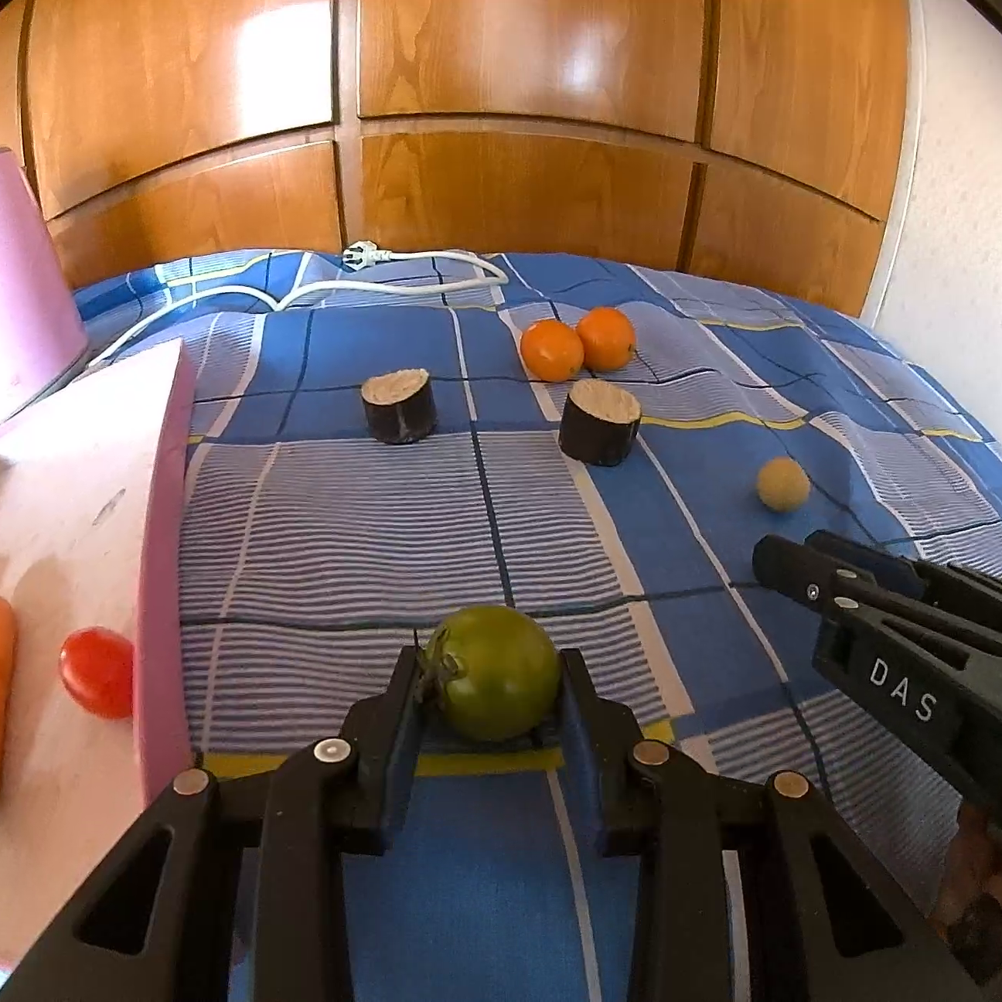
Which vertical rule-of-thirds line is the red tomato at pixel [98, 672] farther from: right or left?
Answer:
right
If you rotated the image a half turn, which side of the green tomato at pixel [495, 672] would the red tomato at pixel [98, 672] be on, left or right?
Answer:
right
